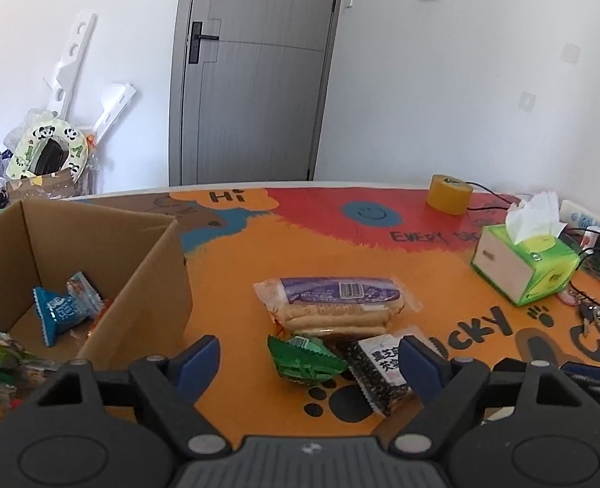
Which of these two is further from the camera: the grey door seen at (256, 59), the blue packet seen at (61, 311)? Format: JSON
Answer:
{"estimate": "grey door"}
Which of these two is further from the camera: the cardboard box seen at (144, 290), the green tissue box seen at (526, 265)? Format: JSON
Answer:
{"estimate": "green tissue box"}
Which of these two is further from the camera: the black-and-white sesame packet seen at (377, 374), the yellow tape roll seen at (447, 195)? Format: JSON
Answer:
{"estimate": "yellow tape roll"}
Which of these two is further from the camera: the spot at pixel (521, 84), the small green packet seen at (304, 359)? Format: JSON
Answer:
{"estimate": "spot at pixel (521, 84)"}
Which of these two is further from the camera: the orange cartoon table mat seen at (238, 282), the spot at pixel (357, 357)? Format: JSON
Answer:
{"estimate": "orange cartoon table mat seen at (238, 282)"}
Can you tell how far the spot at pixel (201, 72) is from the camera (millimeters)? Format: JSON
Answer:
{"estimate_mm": 1627}
